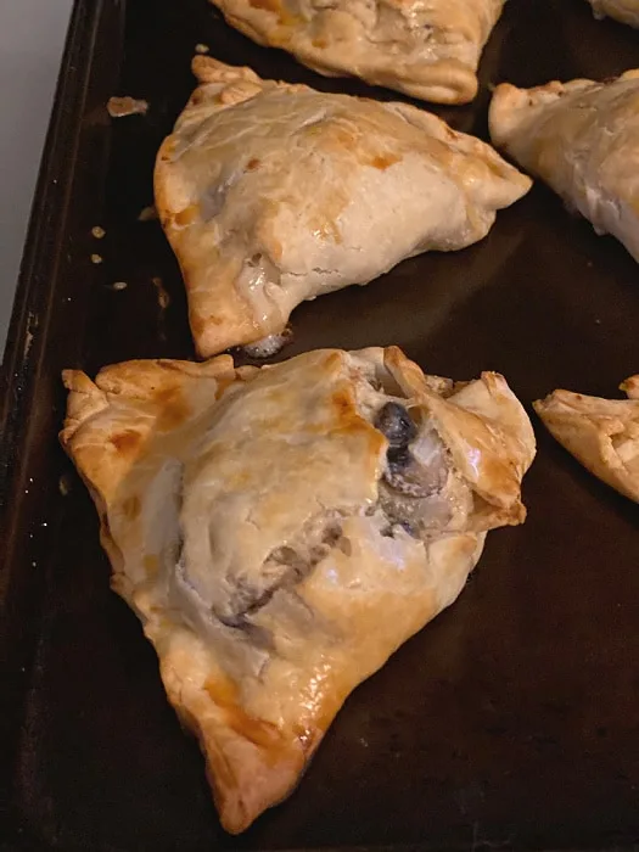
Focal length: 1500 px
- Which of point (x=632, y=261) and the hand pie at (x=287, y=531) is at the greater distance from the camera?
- Point (x=632, y=261).
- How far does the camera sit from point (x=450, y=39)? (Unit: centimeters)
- 51.8 centimetres.
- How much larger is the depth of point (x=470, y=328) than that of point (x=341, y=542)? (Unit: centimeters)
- 8.5 centimetres.
